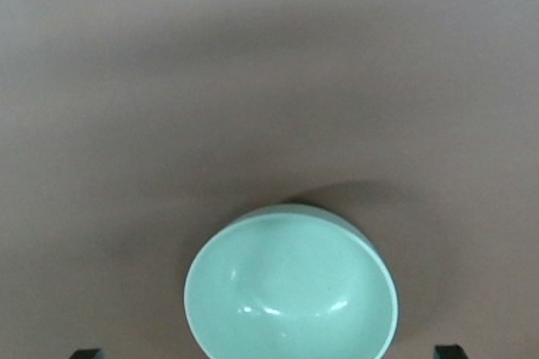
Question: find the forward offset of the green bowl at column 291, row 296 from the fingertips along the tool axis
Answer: That'd be 9.0 in.

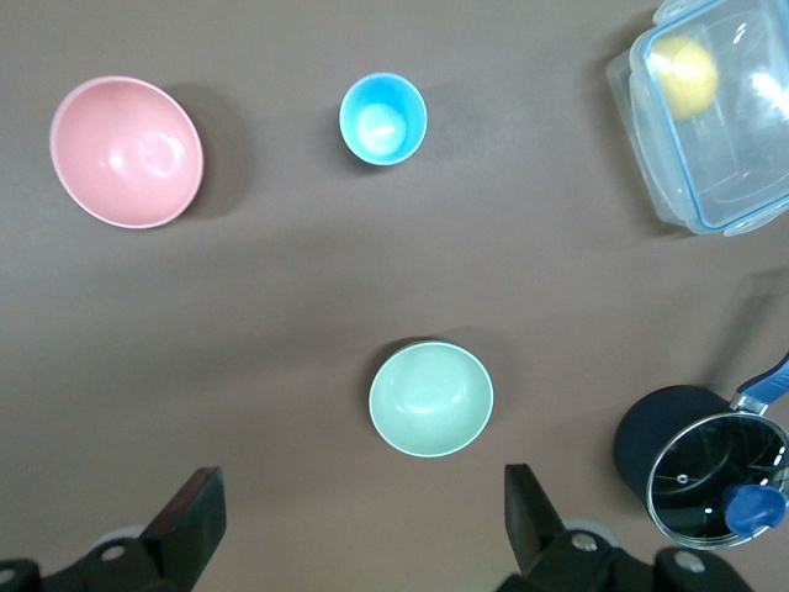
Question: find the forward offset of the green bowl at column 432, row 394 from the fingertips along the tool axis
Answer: That'd be 15.3 in.

